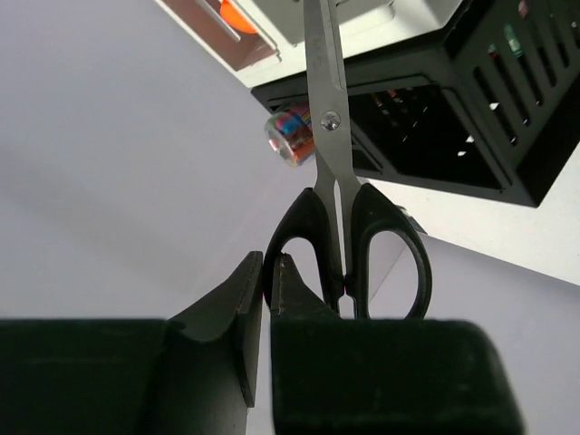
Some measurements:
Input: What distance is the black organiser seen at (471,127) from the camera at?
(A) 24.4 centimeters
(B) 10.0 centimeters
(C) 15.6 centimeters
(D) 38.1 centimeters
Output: (C)
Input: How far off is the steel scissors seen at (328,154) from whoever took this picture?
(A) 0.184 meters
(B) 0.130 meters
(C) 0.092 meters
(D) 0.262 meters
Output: (B)
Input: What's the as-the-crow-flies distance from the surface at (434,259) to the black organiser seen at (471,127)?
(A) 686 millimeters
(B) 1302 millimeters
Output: (A)
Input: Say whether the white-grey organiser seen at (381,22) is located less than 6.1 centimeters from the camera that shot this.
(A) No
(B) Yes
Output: (A)
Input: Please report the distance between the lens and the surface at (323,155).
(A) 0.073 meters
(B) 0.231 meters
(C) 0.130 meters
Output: (C)
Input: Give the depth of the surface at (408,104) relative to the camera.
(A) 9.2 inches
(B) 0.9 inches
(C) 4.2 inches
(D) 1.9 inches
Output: (A)
